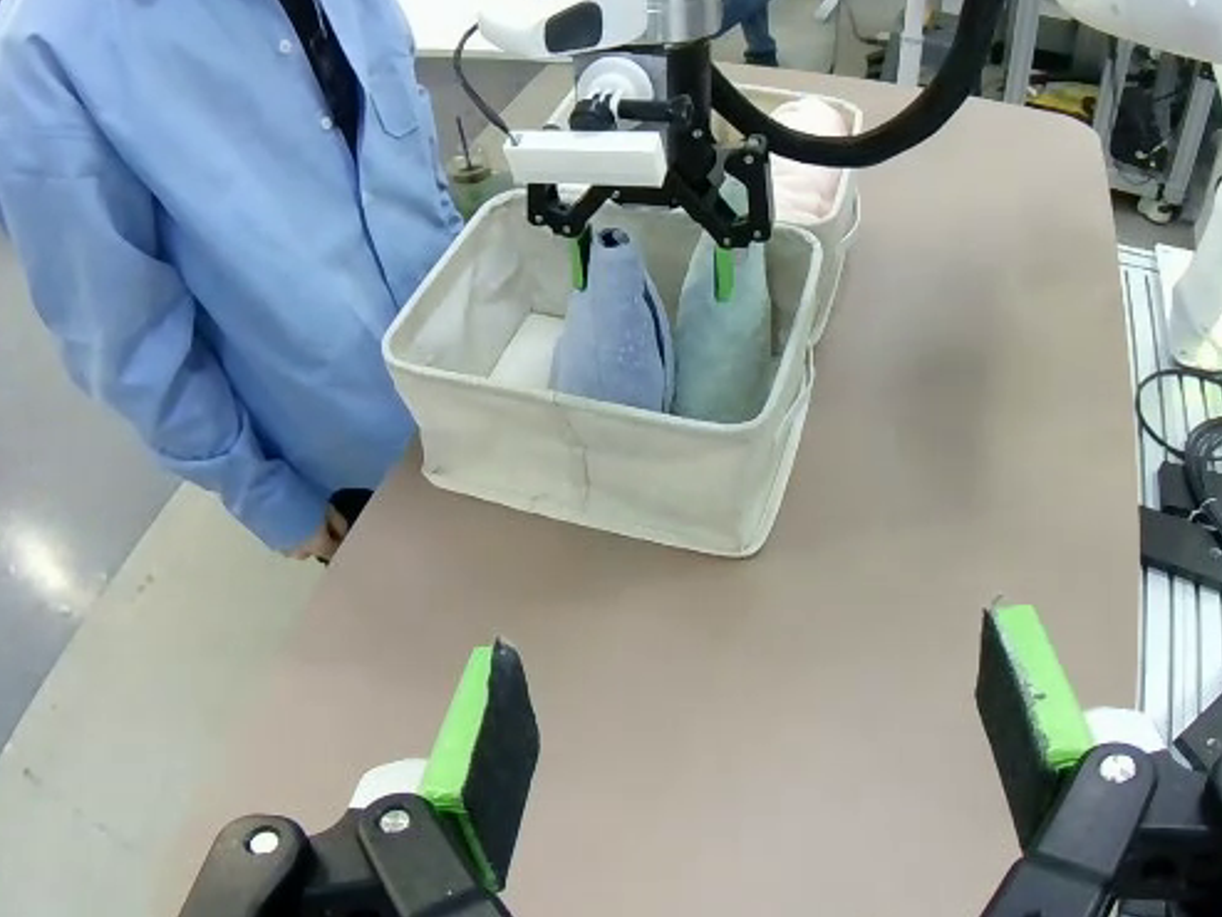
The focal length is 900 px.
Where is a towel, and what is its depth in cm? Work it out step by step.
Pixel: (615, 348)
Edges: (569, 306), (669, 328)
Apparent size = √((669 - 569)² + (328 - 306)²) = 102 px
True size ≈ 6.8 cm
Distance from the camera = focal length · true size / apparent size = 900 · 6.8 / 102 = 60.0 cm
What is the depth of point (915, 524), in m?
0.656
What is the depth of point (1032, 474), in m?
0.681
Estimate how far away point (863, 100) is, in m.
1.099
